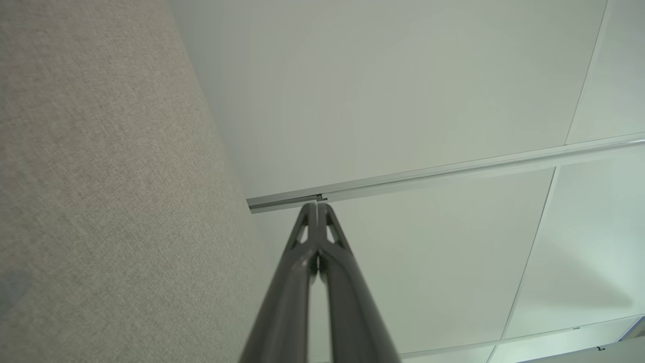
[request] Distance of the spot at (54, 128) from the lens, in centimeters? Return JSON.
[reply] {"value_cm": 13}
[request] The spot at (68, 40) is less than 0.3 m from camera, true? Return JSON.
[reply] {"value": true}
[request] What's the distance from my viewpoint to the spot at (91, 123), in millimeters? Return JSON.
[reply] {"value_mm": 151}
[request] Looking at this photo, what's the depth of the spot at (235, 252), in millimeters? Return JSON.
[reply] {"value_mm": 315}
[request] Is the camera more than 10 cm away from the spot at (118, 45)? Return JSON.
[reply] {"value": true}
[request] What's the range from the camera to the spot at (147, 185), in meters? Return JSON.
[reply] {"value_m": 0.19}
